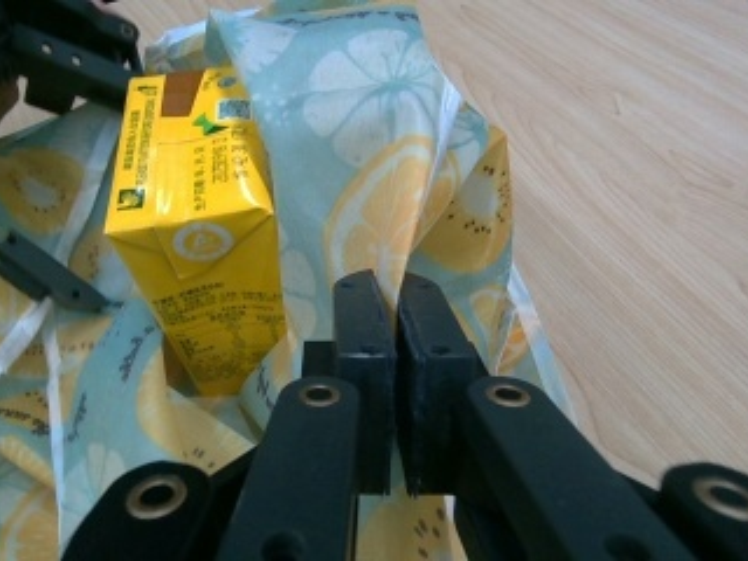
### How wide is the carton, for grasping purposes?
0.040 meters.

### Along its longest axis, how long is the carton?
0.108 meters.

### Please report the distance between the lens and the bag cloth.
0.192 meters.

